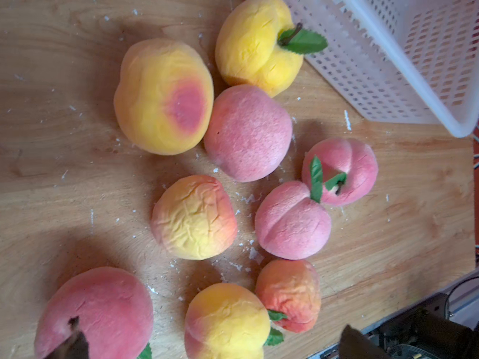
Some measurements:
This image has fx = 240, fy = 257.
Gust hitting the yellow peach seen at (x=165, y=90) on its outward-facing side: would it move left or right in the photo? right
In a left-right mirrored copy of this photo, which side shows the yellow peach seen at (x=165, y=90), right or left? right
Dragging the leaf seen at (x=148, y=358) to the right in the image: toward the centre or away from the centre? toward the centre
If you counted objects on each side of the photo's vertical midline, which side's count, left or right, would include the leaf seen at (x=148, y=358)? left
